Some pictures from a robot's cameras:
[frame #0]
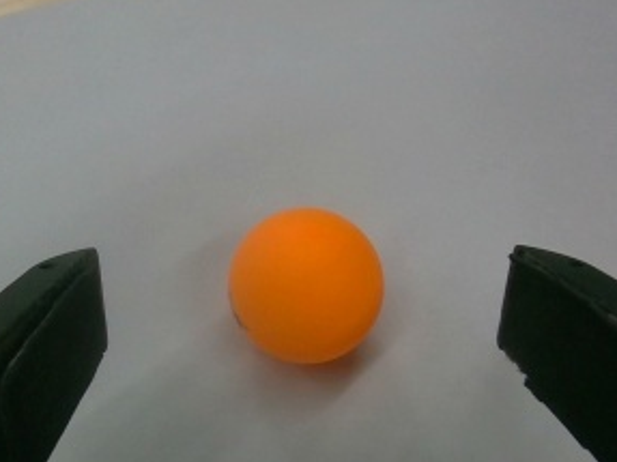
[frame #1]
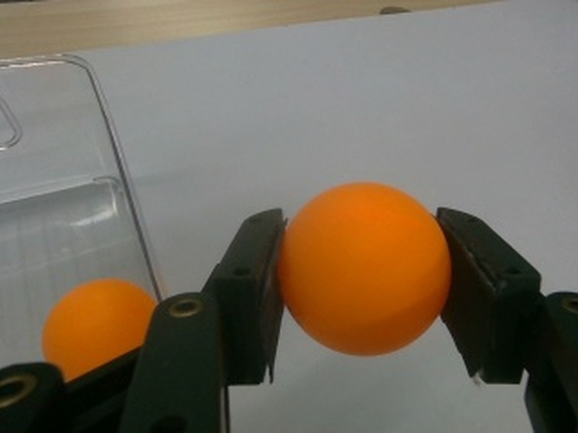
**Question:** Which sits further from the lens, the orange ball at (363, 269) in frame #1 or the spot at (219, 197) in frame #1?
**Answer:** the spot at (219, 197) in frame #1

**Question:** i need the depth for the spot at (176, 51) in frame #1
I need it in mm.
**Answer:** 295 mm

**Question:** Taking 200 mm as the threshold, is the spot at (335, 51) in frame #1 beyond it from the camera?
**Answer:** yes

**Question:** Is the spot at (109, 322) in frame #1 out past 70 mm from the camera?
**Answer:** yes

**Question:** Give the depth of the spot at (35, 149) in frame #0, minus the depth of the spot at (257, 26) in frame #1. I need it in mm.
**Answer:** -204 mm

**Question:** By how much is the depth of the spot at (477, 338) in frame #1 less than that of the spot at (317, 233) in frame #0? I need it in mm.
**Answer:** 46 mm

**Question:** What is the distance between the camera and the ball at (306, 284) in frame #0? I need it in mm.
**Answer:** 107 mm

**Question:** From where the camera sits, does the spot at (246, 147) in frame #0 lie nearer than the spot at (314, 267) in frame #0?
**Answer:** no

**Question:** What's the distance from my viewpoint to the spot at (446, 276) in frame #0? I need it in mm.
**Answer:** 157 mm

